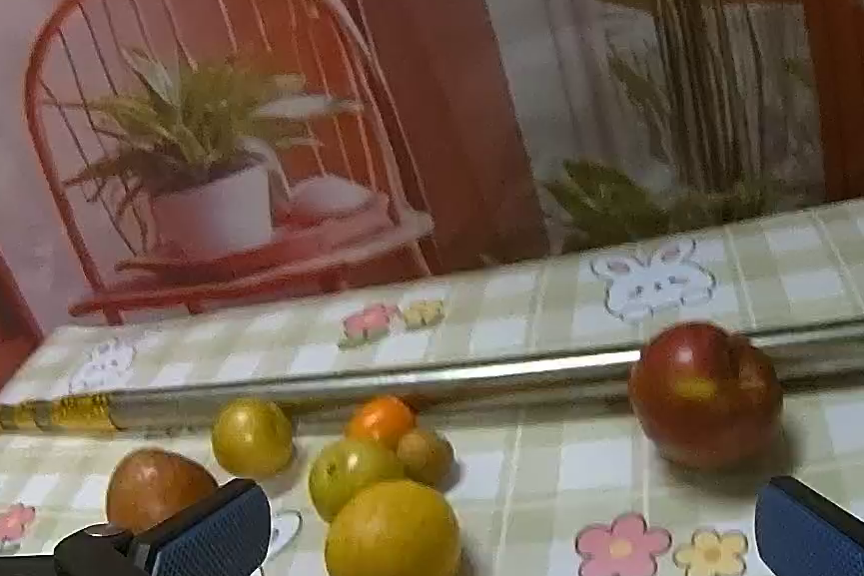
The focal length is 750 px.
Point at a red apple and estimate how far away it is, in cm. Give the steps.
Location: (705, 392)
Edge pixels: (675, 325), (736, 462)
Apparent size = sqrt((736 - 675)^2 + (462 - 325)^2) = 150 px
Real size ≈ 6.5 cm
Distance = focal length * real size / apparent size = 750 * 6.5 / 150 = 32.5 cm
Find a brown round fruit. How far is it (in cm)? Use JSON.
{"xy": [156, 482], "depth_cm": 34.0}
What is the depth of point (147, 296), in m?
0.793
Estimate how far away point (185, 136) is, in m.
0.688
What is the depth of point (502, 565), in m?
0.319
